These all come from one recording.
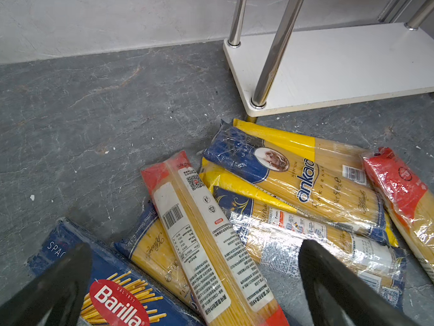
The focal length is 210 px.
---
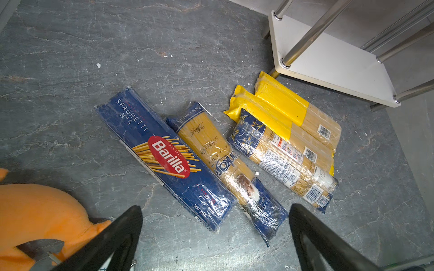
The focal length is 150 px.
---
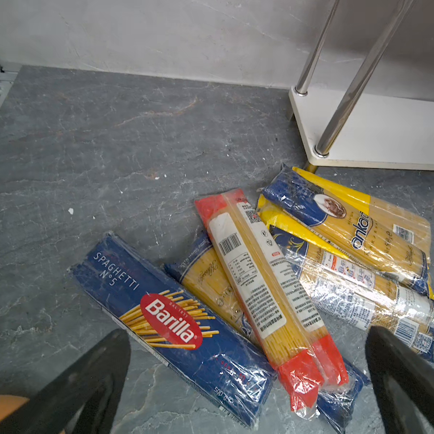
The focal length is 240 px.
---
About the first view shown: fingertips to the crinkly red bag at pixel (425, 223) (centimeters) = 39.7
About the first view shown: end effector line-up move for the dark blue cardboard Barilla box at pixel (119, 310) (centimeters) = 8.6 to the left, 19.0 down
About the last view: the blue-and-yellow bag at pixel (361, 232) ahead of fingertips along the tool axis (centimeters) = 25.1
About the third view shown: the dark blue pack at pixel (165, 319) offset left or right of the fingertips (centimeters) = 9.1 to the left
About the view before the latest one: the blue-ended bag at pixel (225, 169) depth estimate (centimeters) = 27.7
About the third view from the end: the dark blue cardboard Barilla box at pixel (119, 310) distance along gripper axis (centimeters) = 7.3
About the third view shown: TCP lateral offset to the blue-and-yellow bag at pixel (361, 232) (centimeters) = 17.4 to the right
